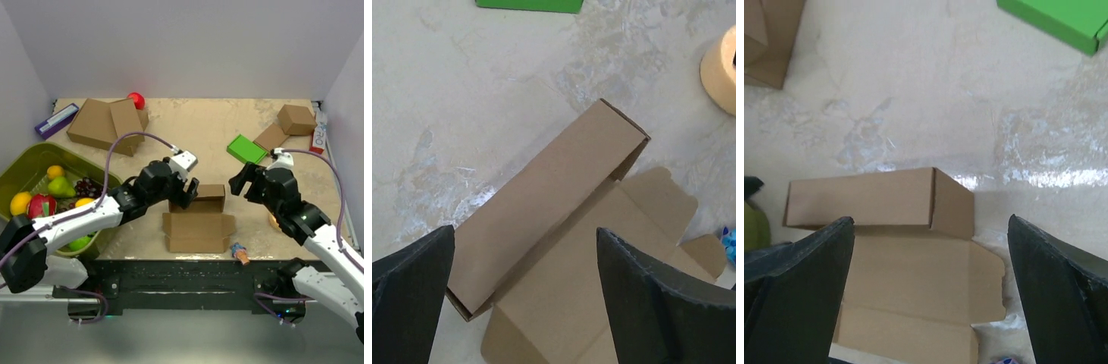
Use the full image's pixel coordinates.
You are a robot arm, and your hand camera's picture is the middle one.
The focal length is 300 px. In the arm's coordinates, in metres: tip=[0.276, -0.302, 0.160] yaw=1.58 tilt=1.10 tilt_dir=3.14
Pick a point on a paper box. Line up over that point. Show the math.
Paper box: pixel (543, 205)
Spot straight below the gripper: (524, 240)
Error right in the image: about 0.013 m
Error up in the image: about 0.024 m
Image right, in the arm's axes = (cos(yaw), sin(yaw)) = (cos(1.58), sin(1.58)) = (-0.009, 1.000)
Image up, in the arm's axes = (-sin(yaw), cos(yaw)) = (-1.000, -0.009)
Move = error right * image right + error up * image up = 0.013 * (-0.009, 1.000) + 0.024 * (-1.000, -0.009) = (-0.024, 0.013) m
New position = tip + move = (0.276, -0.302) + (-0.024, 0.013) = (0.252, -0.289) m
Length of the move = sqrt((-0.024)^2 + 0.013^2) = 0.027 m
Already lined up (within 0.02 m)? 0.027 >= 0.02, so no
